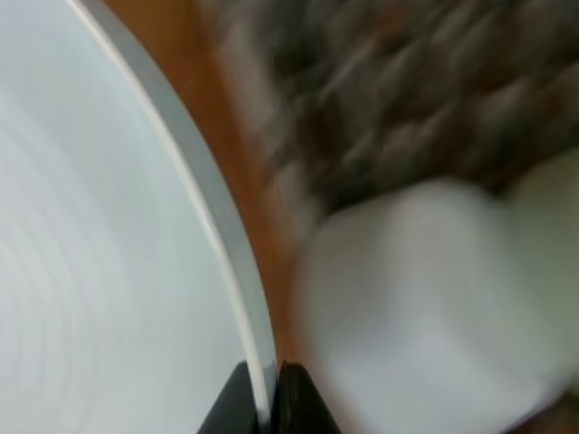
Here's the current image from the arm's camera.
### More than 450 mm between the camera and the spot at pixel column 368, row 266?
no

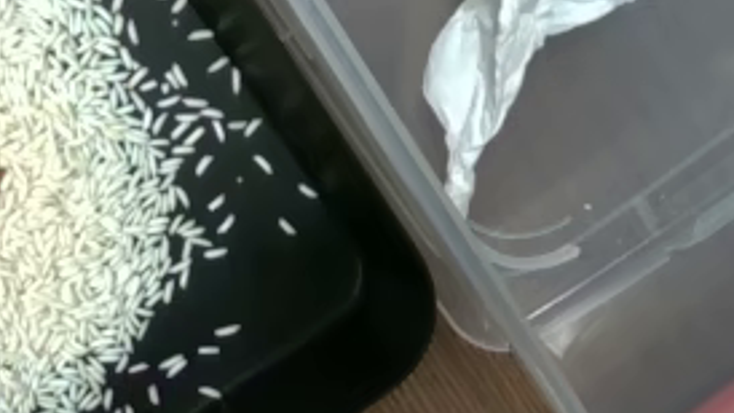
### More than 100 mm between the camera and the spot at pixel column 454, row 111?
yes

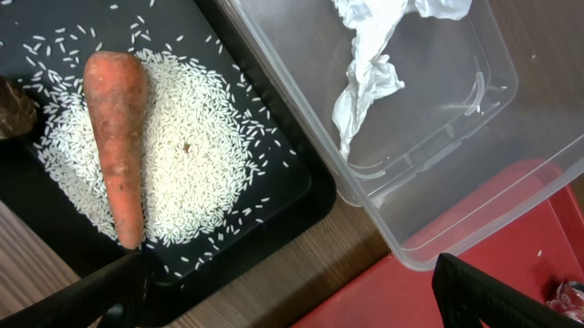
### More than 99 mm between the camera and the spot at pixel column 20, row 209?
yes

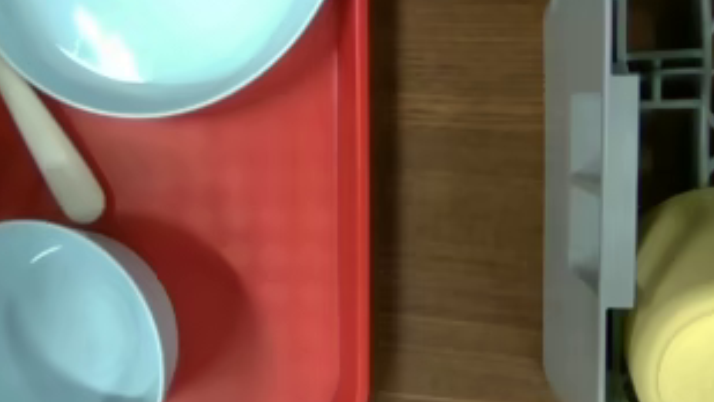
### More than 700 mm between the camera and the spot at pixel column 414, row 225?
no

